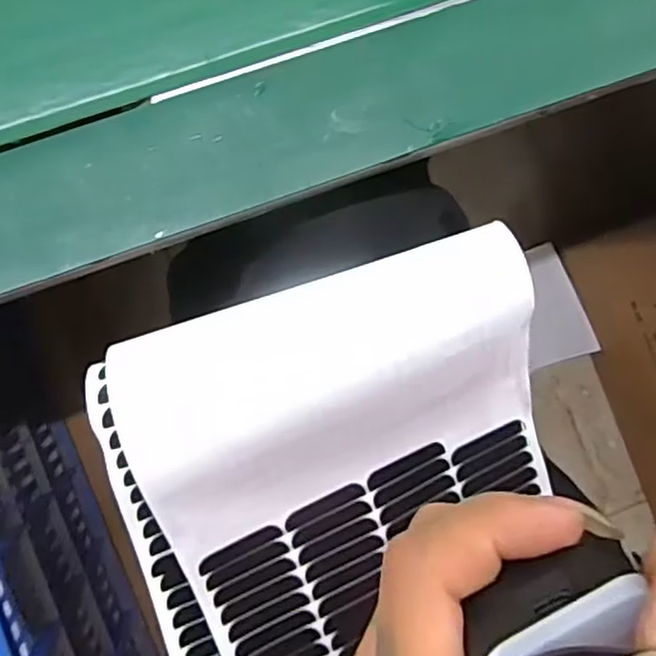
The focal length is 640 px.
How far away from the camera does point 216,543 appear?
29.0 centimetres

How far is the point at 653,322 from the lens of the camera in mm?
833

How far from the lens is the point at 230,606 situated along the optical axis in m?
0.306

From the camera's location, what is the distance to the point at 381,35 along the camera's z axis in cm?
24.8

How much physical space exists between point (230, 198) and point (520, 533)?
0.147 metres

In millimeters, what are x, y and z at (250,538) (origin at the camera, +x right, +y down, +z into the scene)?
(-34, 82, 296)

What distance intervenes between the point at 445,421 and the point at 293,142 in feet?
0.463

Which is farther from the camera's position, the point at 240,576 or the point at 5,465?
the point at 5,465

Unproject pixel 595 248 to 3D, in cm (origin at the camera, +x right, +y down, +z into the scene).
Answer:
(35.7, -12.0, 89.2)

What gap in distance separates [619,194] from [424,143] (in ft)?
2.777

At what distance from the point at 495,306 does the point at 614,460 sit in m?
0.880

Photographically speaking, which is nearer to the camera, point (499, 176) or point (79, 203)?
point (79, 203)

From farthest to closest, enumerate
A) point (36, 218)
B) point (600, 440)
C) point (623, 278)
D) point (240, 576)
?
point (600, 440) → point (623, 278) → point (240, 576) → point (36, 218)

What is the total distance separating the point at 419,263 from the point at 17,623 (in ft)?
1.449

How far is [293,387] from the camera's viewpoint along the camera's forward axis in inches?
10.22

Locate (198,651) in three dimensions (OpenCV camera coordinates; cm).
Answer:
(-5.7, 13.0, 30.8)

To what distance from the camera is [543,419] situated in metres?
1.090

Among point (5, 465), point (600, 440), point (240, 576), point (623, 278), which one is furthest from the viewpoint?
point (600, 440)

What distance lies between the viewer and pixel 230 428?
0.846 feet

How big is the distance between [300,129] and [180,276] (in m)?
0.277

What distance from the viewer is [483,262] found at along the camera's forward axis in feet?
0.844

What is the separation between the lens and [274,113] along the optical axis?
23.9cm

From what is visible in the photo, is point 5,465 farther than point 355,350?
Yes
